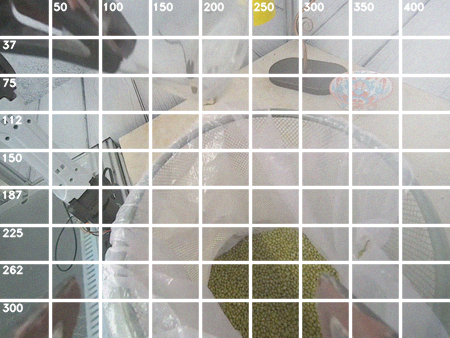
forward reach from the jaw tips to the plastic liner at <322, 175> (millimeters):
148
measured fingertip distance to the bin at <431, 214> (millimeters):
159
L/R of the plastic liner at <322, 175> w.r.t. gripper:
right
